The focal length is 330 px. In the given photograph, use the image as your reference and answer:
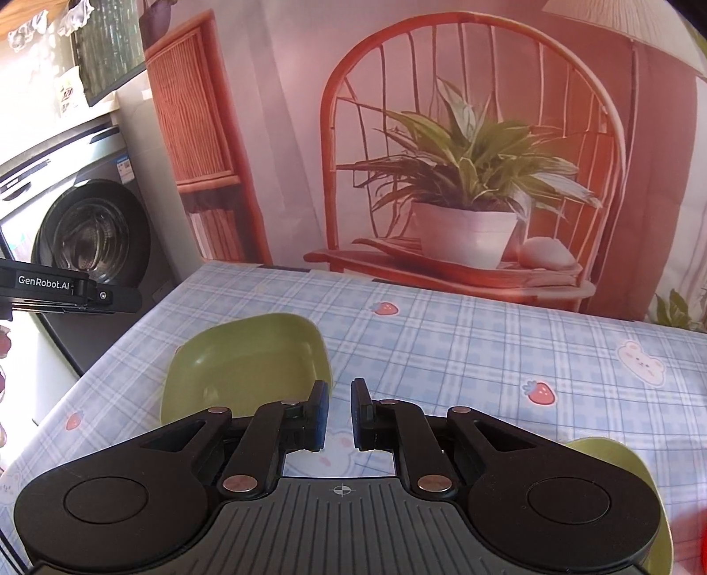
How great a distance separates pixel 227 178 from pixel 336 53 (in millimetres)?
281

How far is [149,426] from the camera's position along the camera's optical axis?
265mm

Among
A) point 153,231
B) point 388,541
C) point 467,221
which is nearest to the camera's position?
point 388,541

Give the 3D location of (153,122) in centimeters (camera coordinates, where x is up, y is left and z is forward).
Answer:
(69.0, 68.8, 94.5)

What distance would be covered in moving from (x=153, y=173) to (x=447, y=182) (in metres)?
1.186

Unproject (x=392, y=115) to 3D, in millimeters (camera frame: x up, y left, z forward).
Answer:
(241, -67, 359)

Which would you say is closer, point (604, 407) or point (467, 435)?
point (467, 435)

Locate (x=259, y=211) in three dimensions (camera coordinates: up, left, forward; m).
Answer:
(0.164, 0.133, 0.531)

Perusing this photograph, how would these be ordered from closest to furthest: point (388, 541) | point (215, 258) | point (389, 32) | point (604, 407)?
point (388, 541), point (604, 407), point (389, 32), point (215, 258)

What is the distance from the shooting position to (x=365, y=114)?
0.370 m

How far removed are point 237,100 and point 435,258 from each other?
38.3 cm

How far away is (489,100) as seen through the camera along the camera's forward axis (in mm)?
299

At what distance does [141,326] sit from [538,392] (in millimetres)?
476

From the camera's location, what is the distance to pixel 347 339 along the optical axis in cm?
33.2

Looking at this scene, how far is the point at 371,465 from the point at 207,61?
0.566m

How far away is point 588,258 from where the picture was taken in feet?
1.213

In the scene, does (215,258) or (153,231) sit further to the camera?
(153,231)

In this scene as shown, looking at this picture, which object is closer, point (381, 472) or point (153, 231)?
point (381, 472)

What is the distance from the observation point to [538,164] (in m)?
0.323

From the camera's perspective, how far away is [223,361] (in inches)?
12.38

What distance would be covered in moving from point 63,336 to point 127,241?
0.456 metres

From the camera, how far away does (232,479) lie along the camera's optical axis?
0.057m

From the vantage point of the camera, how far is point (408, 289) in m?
0.391
